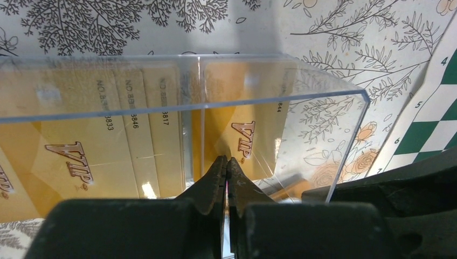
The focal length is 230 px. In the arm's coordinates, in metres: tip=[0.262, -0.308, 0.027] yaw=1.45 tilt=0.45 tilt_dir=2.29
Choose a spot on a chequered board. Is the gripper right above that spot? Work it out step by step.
Chequered board: pixel (430, 135)
Going straight down, the gripper lands at: (219, 147)
Offset right in the image ≈ 0.215 m
Offset up in the image ≈ -0.026 m (measured in the arm's xy plane; from this camera angle, the point appears above the landing spot)
Image right, in the arm's axes = (cos(yaw), sin(yaw)) = (cos(1.45), sin(1.45)) = (0.121, 0.993)
Image up, in the arm's axes = (-sin(yaw), cos(yaw)) = (-0.993, 0.121)
Move = offset right · image right + offset up · image up = 0.215 · (0.121, 0.993) + (-0.026) · (-0.993, 0.121) = (0.052, 0.210) m
New position = tip + move = (0.262, -0.308) + (0.052, 0.210) = (0.314, -0.098) m
Distance to move = √(0.052² + 0.210²) = 0.216 m
Lined up (within 0.02 m)? 0.216 ≥ 0.02, so no
